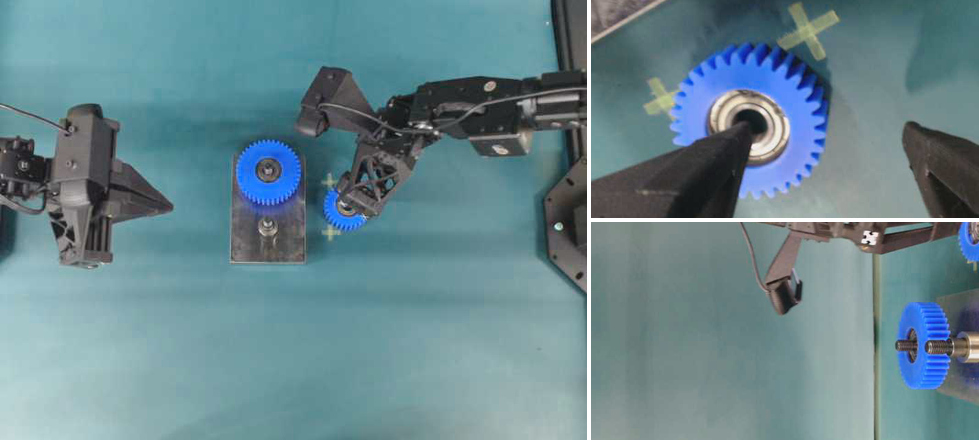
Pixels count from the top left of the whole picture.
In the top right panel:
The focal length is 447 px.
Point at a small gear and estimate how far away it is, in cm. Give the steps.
Location: (790, 86)
Endpoints: (696, 67), (815, 165)
Apparent size = √((815 - 696)² + (165 - 67)²) = 154 px
Physical size ≈ 6.1 cm
Distance from the camera = focal length × physical size / apparent size = 447 × 6.1 / 154 = 17.7 cm
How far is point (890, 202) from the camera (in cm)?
20.3
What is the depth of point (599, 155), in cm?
20.9
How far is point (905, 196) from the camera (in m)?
0.202
